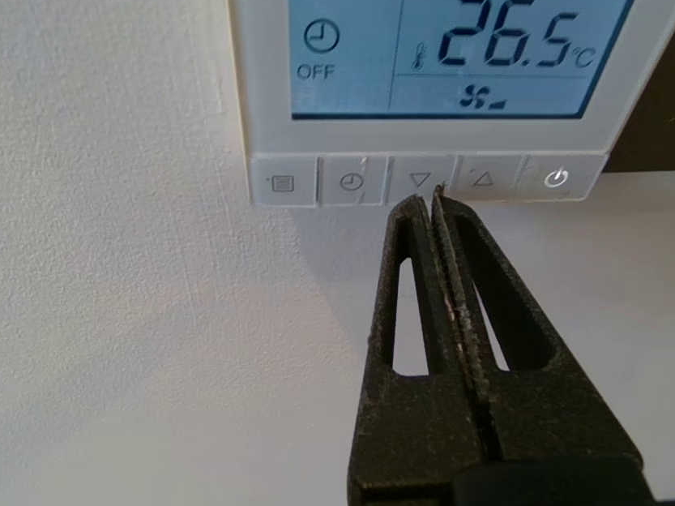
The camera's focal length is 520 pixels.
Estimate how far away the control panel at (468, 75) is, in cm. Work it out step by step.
True size ≈ 8.0 cm
Edges: (237, 75), (651, 75)
Apparent size = 651 − 237 = 414 px
Depth = focal length × true size ÷ apparent size = 520 × 8.0 ÷ 414 = 10.0 cm
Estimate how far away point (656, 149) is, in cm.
13.3
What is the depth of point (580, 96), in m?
0.10
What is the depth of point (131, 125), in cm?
12.4
